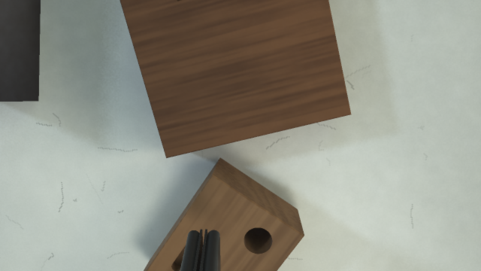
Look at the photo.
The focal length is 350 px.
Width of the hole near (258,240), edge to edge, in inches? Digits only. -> 0.5
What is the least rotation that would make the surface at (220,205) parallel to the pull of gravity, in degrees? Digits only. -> 90
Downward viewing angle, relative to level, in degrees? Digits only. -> 79
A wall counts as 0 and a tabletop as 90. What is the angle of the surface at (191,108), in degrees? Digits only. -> 90
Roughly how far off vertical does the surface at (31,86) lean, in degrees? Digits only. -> 30
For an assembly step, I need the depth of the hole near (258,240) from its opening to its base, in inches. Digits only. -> 0.7
